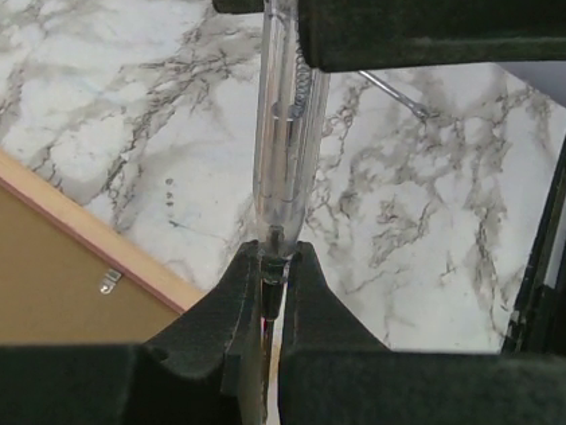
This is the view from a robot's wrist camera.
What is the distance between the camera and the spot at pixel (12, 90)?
The depth is 393 millimeters.

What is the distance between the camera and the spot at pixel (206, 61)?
The depth is 463 millimeters.

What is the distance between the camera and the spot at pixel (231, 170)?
The depth is 410 millimeters.

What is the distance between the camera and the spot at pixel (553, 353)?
The depth is 392 millimeters.

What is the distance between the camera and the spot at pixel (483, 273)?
The depth is 425 millimeters.

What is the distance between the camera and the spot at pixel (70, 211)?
The depth is 335 millimeters.

